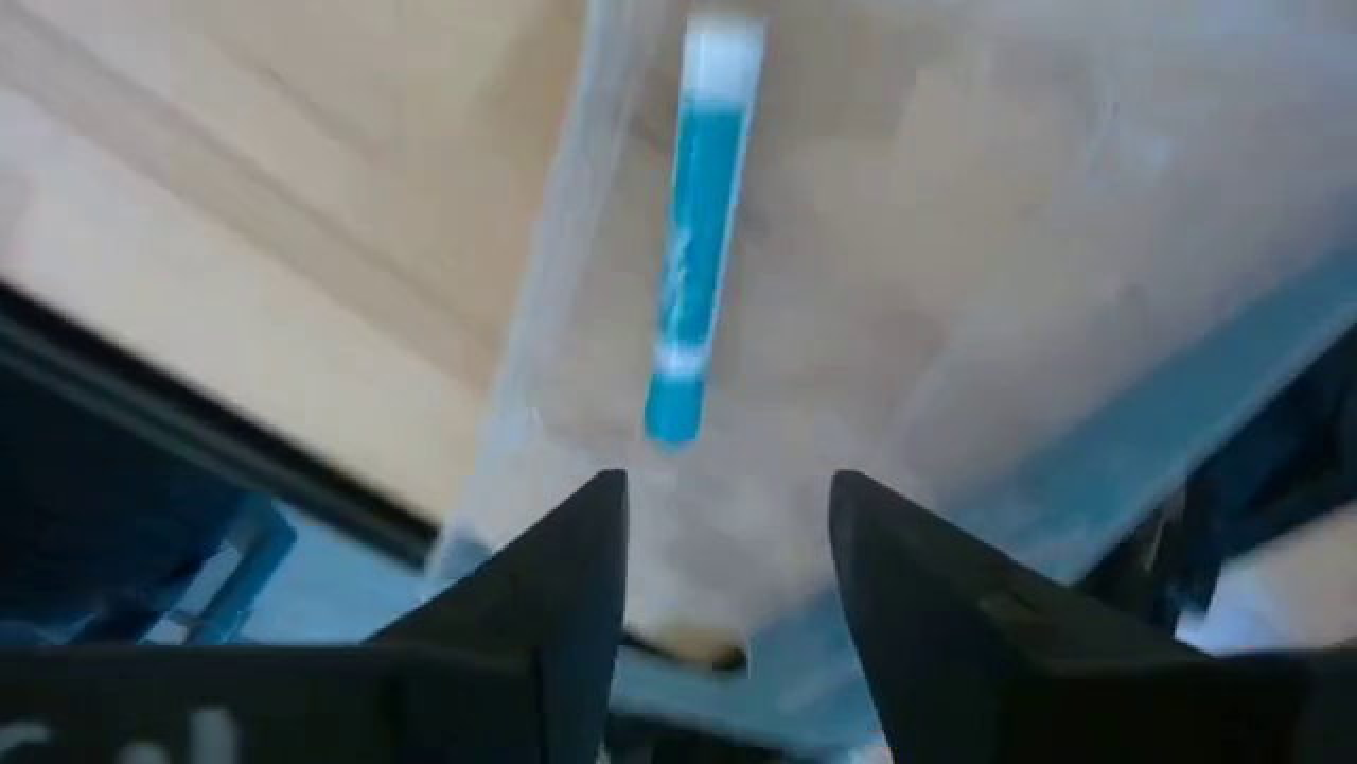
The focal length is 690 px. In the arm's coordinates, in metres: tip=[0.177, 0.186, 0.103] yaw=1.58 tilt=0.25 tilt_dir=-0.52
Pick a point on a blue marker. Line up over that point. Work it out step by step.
Blue marker: pixel (696, 234)
Where the gripper would land: (761, 243)
Offset right in the image ≈ -0.017 m
Offset up in the image ≈ 0.011 m
Image right, in the arm's axes = (cos(yaw), sin(yaw)) = (cos(1.58), sin(1.58)) = (-0.009, 1.000)
Image up, in the arm's axes = (-sin(yaw), cos(yaw)) = (-1.000, -0.009)
Move = offset right × image right + offset up × image up = -0.017 × (-0.009, 1.000) + 0.011 × (-1.000, -0.009) = (-0.011, -0.017) m
New position = tip + move = (0.177, 0.186) + (-0.011, -0.017) = (0.166, 0.169) m
Distance to move = √((-0.011)² + (-0.017)²) = 0.02025 m
Lined up before the move (within 0.02 m)? 0.02025 ≥ 0.02, so no
